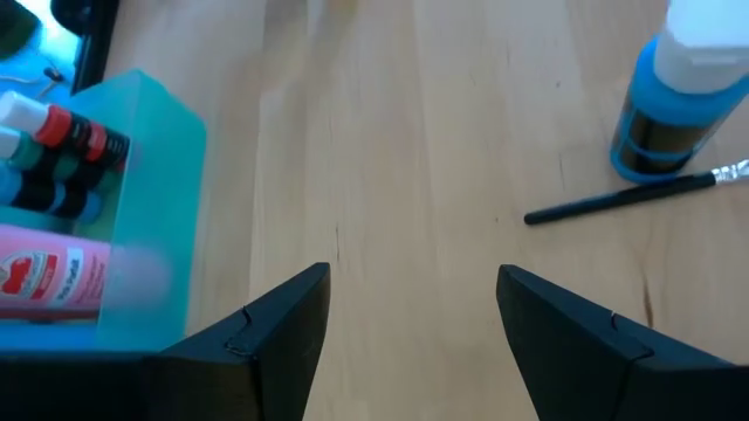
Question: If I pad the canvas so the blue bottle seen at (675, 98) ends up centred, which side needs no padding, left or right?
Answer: left

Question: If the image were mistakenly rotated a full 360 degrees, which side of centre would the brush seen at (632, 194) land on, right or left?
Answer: right

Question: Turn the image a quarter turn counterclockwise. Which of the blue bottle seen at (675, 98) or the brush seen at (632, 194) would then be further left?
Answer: the blue bottle

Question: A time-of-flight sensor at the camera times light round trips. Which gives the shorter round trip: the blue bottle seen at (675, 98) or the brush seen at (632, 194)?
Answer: the blue bottle

